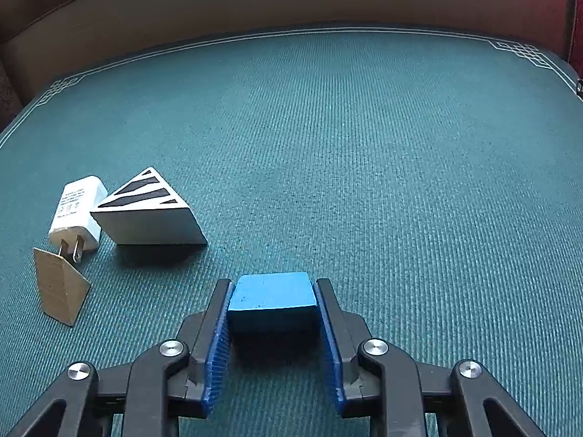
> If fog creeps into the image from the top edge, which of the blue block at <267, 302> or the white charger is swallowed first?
the white charger
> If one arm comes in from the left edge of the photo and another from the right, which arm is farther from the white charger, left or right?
right
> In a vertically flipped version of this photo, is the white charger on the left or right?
left
